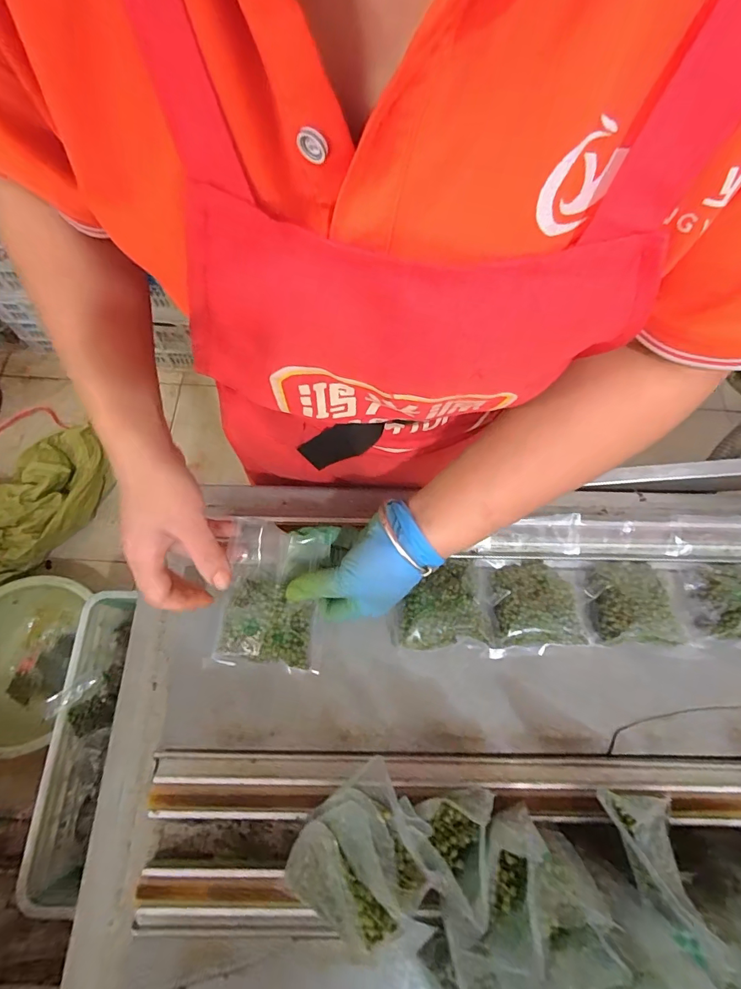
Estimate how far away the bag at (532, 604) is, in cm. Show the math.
Edge pixels: (489, 607), (579, 608)
True span: about 8.5 cm
Apparent span = sqrt((579 - 489)^2 + (608 - 607)^2) = 90 px
Focal length: about 440 px
Depth = focal length * true span / apparent span = 440 * 8.5 / 90 = 41.6 cm
